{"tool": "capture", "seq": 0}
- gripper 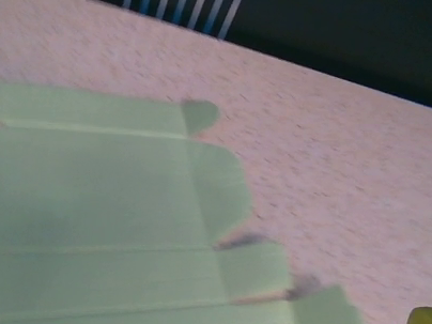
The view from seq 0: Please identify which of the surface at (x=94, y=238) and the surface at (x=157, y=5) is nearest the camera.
The surface at (x=94, y=238)
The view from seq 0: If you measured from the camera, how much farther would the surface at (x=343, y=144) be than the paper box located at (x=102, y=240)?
~163mm
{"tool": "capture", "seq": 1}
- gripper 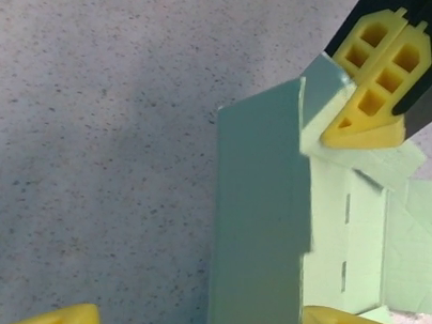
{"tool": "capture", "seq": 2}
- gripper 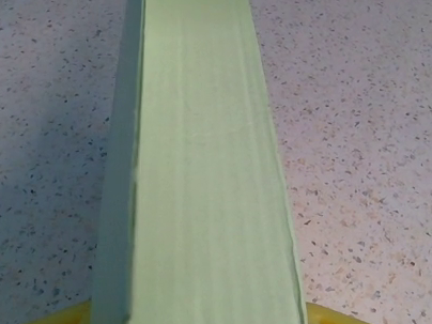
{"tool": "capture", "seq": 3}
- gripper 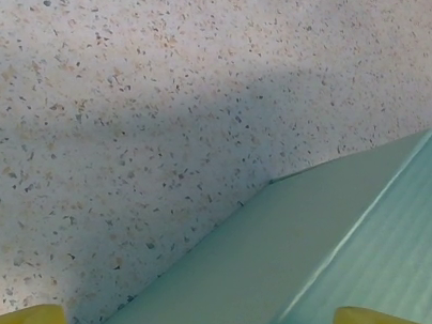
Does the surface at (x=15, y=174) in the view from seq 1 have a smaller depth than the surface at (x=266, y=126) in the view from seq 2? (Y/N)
N
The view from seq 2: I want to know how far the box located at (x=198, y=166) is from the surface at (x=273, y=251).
~24mm
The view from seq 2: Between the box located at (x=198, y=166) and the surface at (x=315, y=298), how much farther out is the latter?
~105mm
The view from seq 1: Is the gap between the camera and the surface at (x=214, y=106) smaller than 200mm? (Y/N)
N
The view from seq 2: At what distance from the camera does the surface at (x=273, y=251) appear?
~81mm
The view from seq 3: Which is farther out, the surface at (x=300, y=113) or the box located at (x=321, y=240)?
The surface at (x=300, y=113)
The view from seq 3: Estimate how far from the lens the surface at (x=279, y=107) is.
~283mm
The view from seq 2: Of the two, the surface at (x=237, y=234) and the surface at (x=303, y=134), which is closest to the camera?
The surface at (x=237, y=234)
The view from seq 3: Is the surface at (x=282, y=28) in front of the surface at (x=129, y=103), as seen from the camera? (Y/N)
N
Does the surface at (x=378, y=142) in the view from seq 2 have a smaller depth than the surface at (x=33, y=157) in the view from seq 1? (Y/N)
Y
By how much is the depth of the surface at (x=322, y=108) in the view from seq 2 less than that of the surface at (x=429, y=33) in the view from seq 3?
199mm
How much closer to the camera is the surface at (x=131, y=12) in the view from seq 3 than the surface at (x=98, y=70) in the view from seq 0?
137mm
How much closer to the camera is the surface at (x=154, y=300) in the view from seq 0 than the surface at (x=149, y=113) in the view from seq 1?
103mm
